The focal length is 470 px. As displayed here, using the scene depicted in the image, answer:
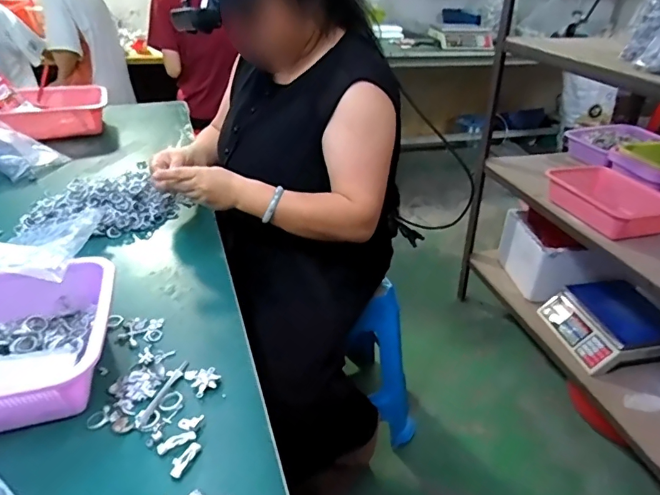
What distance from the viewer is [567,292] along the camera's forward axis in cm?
130.4

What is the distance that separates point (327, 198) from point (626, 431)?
0.886 metres

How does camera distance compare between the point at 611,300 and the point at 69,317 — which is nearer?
the point at 69,317

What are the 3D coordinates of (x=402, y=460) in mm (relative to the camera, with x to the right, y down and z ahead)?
(195, 564, 1211)

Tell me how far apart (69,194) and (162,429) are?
0.545 metres

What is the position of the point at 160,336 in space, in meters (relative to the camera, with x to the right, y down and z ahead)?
(-0.213, 0.113, 0.609)

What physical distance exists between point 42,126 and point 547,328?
1440 mm

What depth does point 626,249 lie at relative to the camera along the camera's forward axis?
0.966 metres

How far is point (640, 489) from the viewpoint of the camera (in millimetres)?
1040

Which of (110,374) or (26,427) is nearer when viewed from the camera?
(26,427)

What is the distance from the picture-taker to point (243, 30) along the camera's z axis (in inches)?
31.49

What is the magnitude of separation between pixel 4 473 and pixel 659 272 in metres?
1.072

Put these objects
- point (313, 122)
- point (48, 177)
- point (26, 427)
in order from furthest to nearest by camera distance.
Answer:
1. point (48, 177)
2. point (313, 122)
3. point (26, 427)

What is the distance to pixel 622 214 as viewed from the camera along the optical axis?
1.093 metres

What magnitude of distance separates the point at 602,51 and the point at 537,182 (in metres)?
0.365

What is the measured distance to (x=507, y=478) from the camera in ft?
3.782

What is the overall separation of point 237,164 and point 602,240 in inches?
32.05

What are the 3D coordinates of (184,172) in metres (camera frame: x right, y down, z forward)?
(-0.230, -0.119, 0.772)

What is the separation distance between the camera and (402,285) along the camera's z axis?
67.61 inches

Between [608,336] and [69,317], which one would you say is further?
[608,336]

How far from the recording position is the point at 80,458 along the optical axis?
18.37 inches

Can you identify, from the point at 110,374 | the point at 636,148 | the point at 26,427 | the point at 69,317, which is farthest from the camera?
the point at 636,148

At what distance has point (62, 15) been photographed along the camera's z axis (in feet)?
6.229
